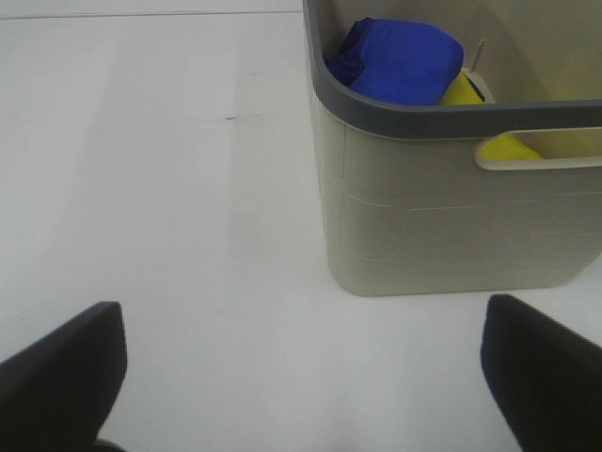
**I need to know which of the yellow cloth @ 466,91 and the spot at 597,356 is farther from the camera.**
yellow cloth @ 466,91

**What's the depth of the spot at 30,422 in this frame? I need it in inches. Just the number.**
3.1

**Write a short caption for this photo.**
A beige bin holding blue and yellow items sits on a white surface in front of a gripper.

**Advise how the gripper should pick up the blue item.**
Reach in from above the open top and pinch a fold of it gently, keeping clear of the rim.

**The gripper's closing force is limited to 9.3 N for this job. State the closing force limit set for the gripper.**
The gripper's closing force is limited to 9.3 N.

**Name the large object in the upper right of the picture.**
A beige plastic bin

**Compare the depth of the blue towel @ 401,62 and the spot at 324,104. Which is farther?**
blue towel @ 401,62

